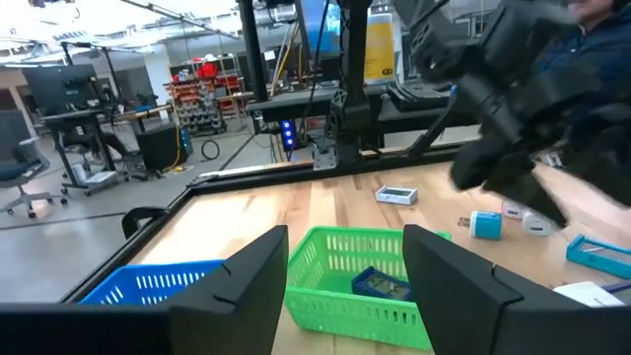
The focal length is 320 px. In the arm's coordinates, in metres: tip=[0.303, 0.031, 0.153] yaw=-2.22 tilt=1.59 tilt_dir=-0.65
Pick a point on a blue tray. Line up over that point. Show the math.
Blue tray: at (141, 284)
Where the gripper would land: below the picture
Gap right in the picture ≈ -0.225 m
Gap up in the picture ≈ 0.189 m
Picture right, in the arm's axes = (cos(yaw), sin(yaw)) = (cos(-2.22), sin(-2.22)) = (-0.605, -0.797)
Picture up, in the arm's axes = (-sin(yaw), cos(yaw)) = (0.797, -0.605)
Move = gap right × picture right + gap up × picture up = -0.225 × (-0.605, -0.797) + 0.189 × (0.797, -0.605) = (0.287, 0.065) m
Target = tip + move = (0.303, 0.031) + (0.287, 0.065) = (0.590, 0.096) m
Length of the move = √(0.287² + 0.065²) = 0.294 m
Lined up before moving (within 0.02 m)? 0.294 ≥ 0.02, so no
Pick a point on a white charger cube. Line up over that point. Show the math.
White charger cube: at (390, 195)
Where the gripper would land: below the picture
Gap right in the picture ≈ 0.085 m
Gap up in the picture ≈ 0.397 m
Picture right, in the arm's axes = (cos(yaw), sin(yaw)) = (cos(-2.22), sin(-2.22)) = (-0.605, -0.797)
Picture up, in the arm's axes = (-sin(yaw), cos(yaw)) = (0.797, -0.605)
Move = gap right × picture right + gap up × picture up = 0.085 × (-0.605, -0.797) + 0.397 × (0.797, -0.605) = (0.265, -0.308) m
Target = tip + move = (0.303, 0.031) + (0.265, -0.308) = (0.568, -0.277) m
Length of the move = √(0.265² + (-0.308)²) = 0.406 m
Lined up before moving (within 0.02 m)? 0.406 ≥ 0.02, so no
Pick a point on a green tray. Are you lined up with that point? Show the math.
Green tray: at (336, 251)
Where the gripper would land: below the picture
Gap right in the picture ≈ -0.013 m
Gap up in the picture ≈ 0.225 m
Picture right, in the arm's axes = (cos(yaw), sin(yaw)) = (cos(-2.22), sin(-2.22)) = (-0.605, -0.797)
Picture up, in the arm's axes = (-sin(yaw), cos(yaw)) = (0.797, -0.605)
Move = gap right × picture right + gap up × picture up = -0.013 × (-0.605, -0.797) + 0.225 × (0.797, -0.605) = (0.187, -0.126) m
Target = tip + move = (0.303, 0.031) + (0.187, -0.126) = (0.490, -0.095) m
Length of the move = √(0.187² + (-0.126)²) = 0.225 m
Lined up (within 0.02 m)? 0.225 ≥ 0.02, so no
